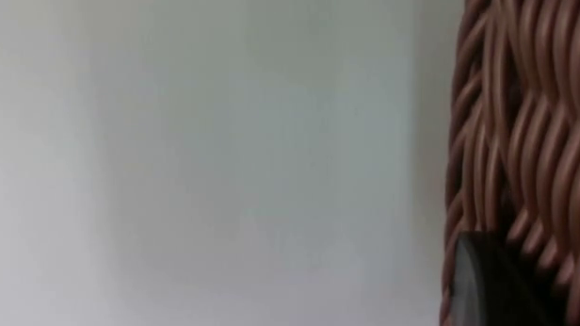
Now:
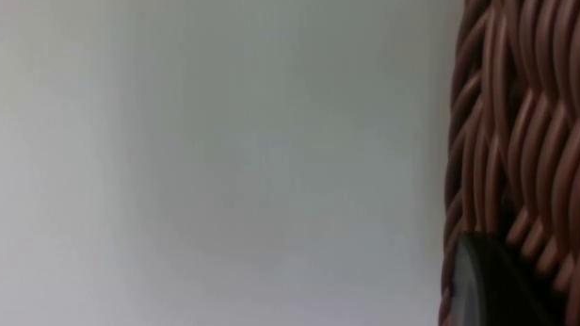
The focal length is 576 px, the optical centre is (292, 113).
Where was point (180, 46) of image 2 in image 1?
[54, 69]
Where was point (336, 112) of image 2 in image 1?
[257, 104]
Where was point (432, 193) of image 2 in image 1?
[384, 167]
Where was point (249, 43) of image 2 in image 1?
[135, 49]
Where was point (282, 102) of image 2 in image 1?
[191, 106]
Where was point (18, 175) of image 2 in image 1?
out of view
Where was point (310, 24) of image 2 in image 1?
[203, 14]
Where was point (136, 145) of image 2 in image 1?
[33, 187]
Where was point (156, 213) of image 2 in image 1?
[76, 252]
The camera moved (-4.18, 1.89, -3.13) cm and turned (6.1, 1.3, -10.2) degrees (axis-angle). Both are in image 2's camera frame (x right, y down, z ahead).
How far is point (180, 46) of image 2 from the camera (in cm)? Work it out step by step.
Match in image 1: (54, 69)
Lens distortion: small
Corrected for the turn = (54, 69) rotated by (-6.1, -1.3, 10.2) degrees = (46, 87)
Shift in x = 46 - 180 = -134 px
Pixels from centre = 46 - 292 = -246 px
Depth = (focal length * move right - pixels from centre * move ahead) / shift = (576 * (-4.18) - (-246) * (-3.13)) / (-134) = (-2407.68 - 769.98) / (-134) = -3177.66 / (-134) = 23.7 cm
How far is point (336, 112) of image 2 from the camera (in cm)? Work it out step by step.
Match in image 1: (257, 104)
Lens distortion: small
Corrected for the turn = (257, 104) rotated by (-6.1, -1.3, 10.2) degrees = (240, 158)
Shift in x = 240 - 336 = -96 px
Pixels from centre = 240 - 292 = -52 px
Depth = (focal length * move right - pixels from centre * move ahead) / shift = (576 * (-4.18) - (-52) * (-3.13)) / (-96) = (-2407.68 - 162.76) / (-96) = -2570.44 / (-96) = 26.8 cm
